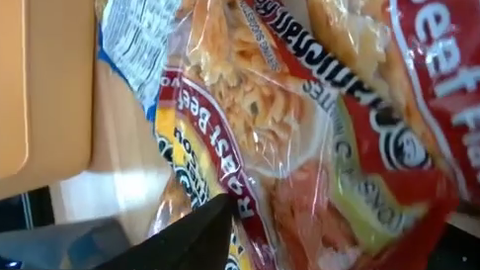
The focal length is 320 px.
1. How much should the hand move in the plane normal to the approach direction to point right at the red beef packet at (349, 156)? (in cm)
0.9 centimeters right, 2.7 centimeters up
